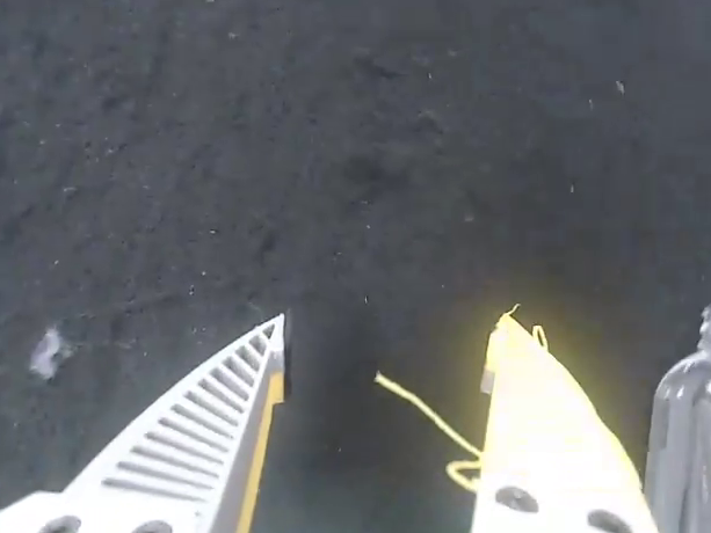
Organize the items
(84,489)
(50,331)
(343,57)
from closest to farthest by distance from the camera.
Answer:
(84,489)
(50,331)
(343,57)

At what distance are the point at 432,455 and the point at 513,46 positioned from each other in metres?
0.153

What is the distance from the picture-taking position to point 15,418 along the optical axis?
0.493 ft

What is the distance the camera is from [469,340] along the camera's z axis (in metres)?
0.176

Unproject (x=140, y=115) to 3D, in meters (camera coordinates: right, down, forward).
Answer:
(-0.072, -0.051, 0.176)

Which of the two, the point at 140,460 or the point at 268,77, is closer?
the point at 140,460

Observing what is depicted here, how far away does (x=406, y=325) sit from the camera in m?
0.174

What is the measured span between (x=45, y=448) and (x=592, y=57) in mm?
232

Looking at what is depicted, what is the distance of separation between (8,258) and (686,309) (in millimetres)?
226

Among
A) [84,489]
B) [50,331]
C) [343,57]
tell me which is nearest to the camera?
[84,489]

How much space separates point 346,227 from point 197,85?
0.071m

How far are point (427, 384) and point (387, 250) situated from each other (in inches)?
1.79

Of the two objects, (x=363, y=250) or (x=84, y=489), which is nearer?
(x=84, y=489)

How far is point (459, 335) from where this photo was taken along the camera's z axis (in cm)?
17.5

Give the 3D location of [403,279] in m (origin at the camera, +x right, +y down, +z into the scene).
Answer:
(0.016, 0.004, 0.177)

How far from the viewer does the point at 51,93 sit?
6.82 inches

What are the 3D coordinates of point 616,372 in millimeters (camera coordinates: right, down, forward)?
(88, 36, 181)

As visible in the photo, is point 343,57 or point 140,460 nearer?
point 140,460

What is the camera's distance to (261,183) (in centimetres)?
17.7

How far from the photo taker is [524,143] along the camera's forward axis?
195 mm

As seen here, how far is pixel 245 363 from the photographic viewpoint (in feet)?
0.348

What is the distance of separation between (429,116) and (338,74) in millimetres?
36

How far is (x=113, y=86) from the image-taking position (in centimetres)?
17.7
